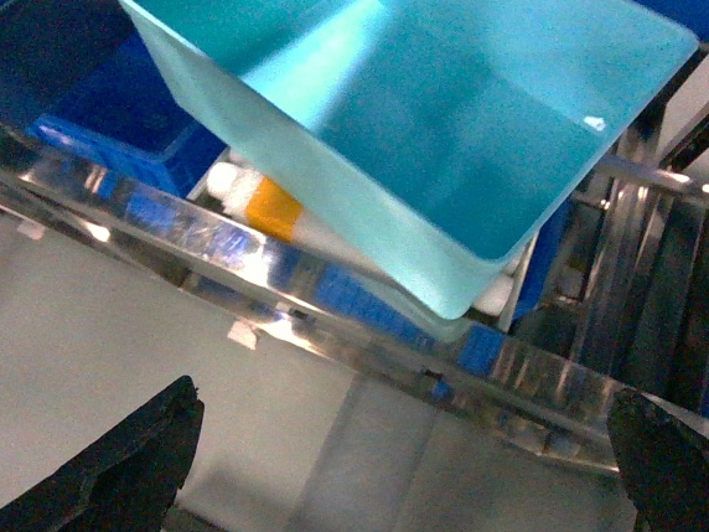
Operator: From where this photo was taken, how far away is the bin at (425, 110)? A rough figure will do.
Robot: 17 in.
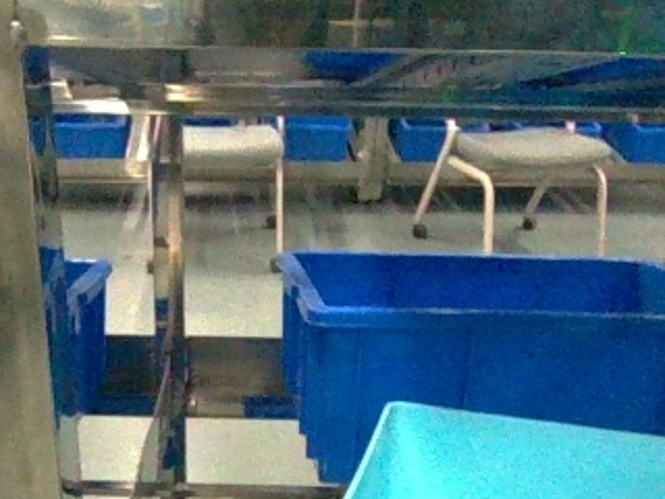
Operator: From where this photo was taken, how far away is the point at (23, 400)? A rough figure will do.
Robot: 11 in.
